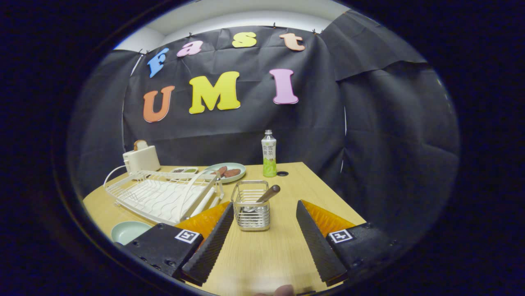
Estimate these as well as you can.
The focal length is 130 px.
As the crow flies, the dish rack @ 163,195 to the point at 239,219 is 0.307 m.
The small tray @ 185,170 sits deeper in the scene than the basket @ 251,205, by 0.391 m.
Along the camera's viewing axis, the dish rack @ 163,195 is 0.323 m out.
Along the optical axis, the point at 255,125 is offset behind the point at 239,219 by 0.552 m.
